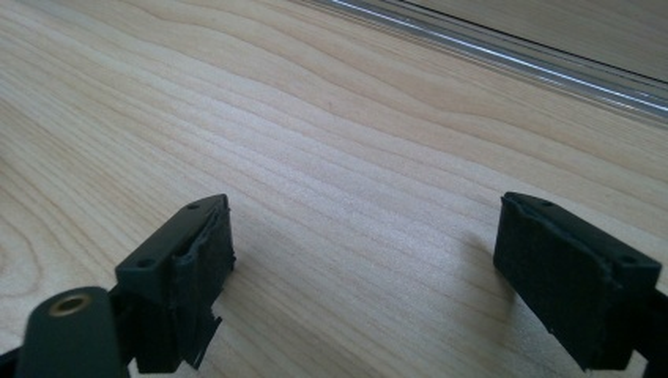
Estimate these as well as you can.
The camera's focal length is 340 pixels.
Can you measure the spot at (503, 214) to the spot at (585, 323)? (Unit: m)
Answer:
About 0.029 metres
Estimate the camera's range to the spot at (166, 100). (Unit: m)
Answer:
About 0.134 metres
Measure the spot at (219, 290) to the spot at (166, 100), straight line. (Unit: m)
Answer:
About 0.090 metres
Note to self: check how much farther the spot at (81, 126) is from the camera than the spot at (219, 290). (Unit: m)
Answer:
About 0.049 metres
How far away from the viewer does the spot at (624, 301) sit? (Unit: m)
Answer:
About 0.058 metres
